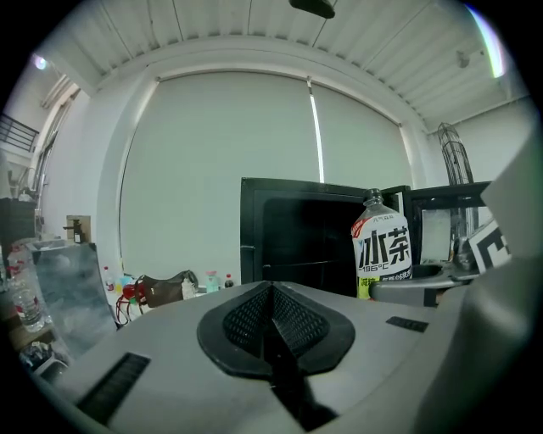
### How much is the distance from the spot at 326,175 to the spot at 173,284?
1: 505.6 cm 2: 149.2 cm 3: 274.7 cm 4: 81.1 cm
2: 149.2 cm

### Camera distance of the spot at 279,97?
1: 100.0 cm 2: 26.2 cm 3: 13.4 cm 4: 51.1 cm
1: 100.0 cm

### camera to the spot at 287,123 distance pls
1: 212.5 cm 2: 100.7 cm 3: 47.7 cm 4: 448.6 cm
2: 100.7 cm

### Let me know the depth of the spot at 254,273.
1: 19.6 cm 2: 9.7 cm 3: 4.8 cm 4: 39.5 cm
1: 19.6 cm

### Along the viewing direction, how far away is the spot at 173,284?
1: 117.2 cm 2: 72.1 cm 3: 44.3 cm 4: 190.6 cm
2: 72.1 cm

### distance camera the spot at 343,133
1: 68.6 cm 2: 42.5 cm 3: 110.7 cm 4: 26.3 cm
3: 110.7 cm

### How far from the spot at 279,97 is the spot at 254,273?
1: 86.9 cm 2: 150.8 cm
2: 150.8 cm

### Estimate the camera's range to the spot at 261,252.
1: 19.9 cm 2: 36.8 cm
1: 19.9 cm

